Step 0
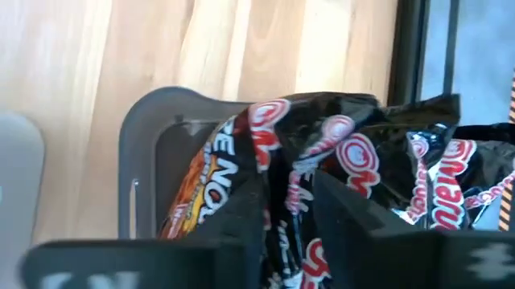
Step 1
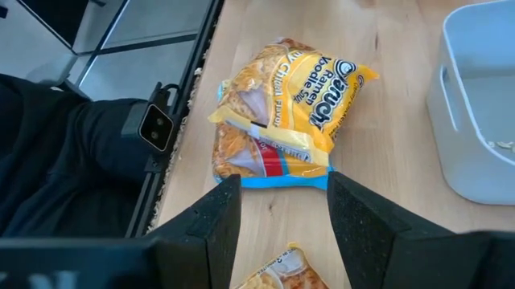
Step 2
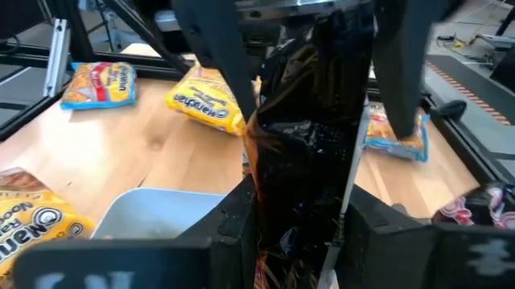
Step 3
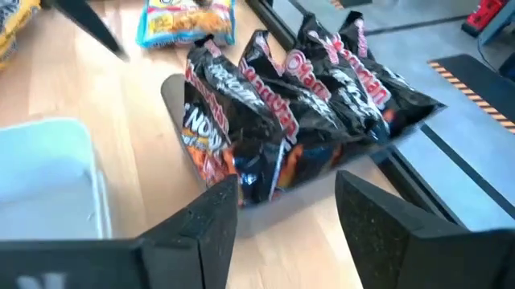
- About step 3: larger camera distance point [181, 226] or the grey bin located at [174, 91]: the grey bin located at [174, 91]
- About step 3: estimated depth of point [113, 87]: 31.2 centimetres
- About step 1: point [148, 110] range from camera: 28.4 centimetres
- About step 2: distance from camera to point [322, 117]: 7.1 centimetres
